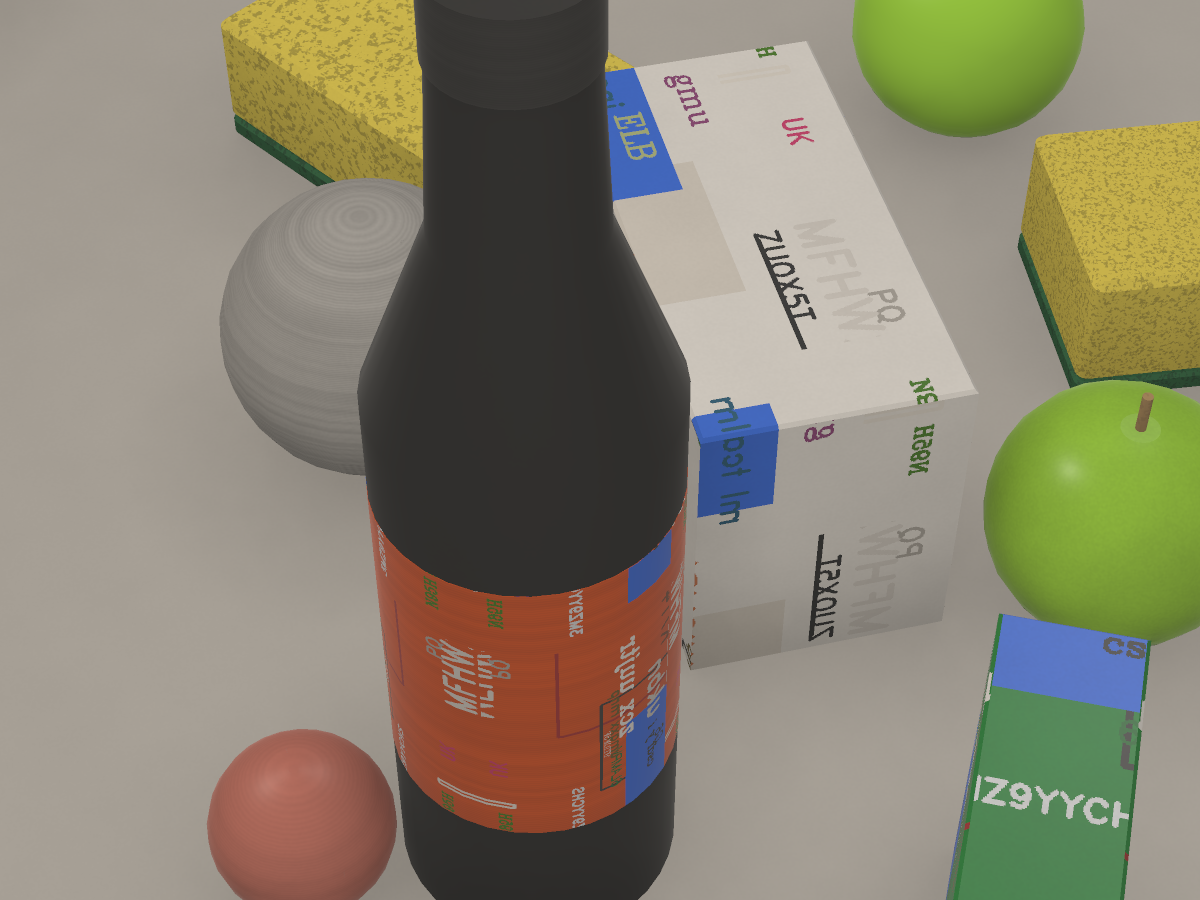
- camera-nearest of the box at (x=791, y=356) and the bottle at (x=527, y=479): the bottle
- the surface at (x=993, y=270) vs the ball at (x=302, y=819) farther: the surface at (x=993, y=270)
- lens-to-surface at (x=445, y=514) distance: 42.2 centimetres
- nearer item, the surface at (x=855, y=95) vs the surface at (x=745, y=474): the surface at (x=745, y=474)
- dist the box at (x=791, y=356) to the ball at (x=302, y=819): 14.3 centimetres
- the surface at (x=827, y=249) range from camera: 54.8 centimetres
